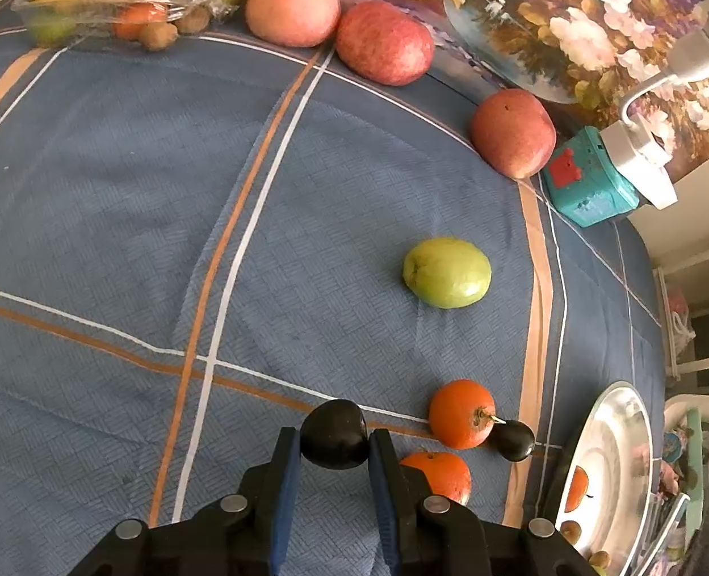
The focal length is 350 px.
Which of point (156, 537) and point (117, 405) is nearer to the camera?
point (156, 537)

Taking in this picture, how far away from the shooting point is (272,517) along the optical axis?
0.064 meters

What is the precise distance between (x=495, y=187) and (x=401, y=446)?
213 millimetres

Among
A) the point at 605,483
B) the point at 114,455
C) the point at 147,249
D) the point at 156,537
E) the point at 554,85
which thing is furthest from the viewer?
the point at 554,85

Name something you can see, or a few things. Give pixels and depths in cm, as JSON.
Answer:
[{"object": "counter", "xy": [68, 229], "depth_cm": 12.4}, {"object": "dark plum", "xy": [334, 441], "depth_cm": 10.9}]

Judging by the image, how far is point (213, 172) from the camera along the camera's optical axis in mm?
165

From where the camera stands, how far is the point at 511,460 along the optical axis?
6.91 inches

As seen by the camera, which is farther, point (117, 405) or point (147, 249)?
point (147, 249)

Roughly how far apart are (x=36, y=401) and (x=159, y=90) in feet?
0.608

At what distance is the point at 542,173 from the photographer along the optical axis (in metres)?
0.329

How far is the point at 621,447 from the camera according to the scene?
0.859 ft

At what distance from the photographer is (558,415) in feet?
0.731

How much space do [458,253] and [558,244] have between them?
0.581 feet

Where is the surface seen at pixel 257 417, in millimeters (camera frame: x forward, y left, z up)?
(137, 41, -55)

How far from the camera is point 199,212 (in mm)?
155

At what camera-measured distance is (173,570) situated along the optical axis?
0.049 meters

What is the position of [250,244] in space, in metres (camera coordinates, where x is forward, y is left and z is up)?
(0.161, 0.049, 0.022)

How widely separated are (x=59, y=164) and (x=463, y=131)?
296mm
